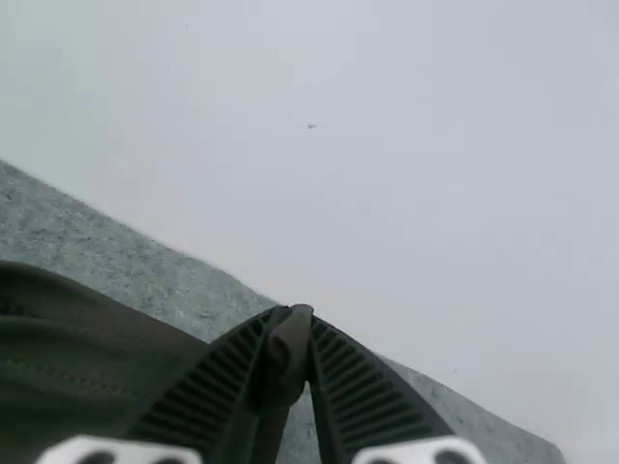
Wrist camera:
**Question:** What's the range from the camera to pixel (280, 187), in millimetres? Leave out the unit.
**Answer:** 289

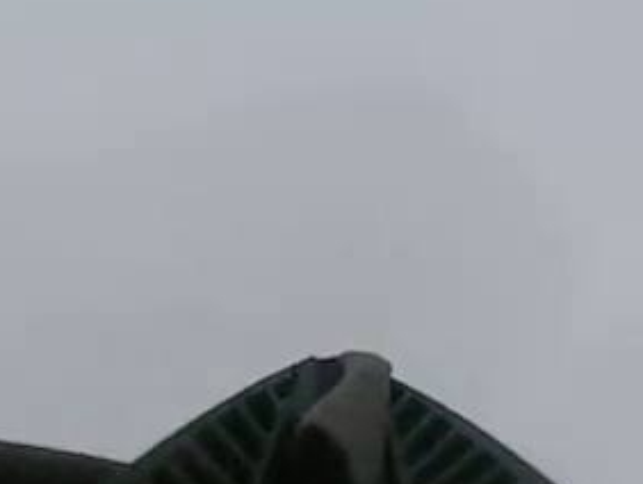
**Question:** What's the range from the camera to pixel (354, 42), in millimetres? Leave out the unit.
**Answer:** 320

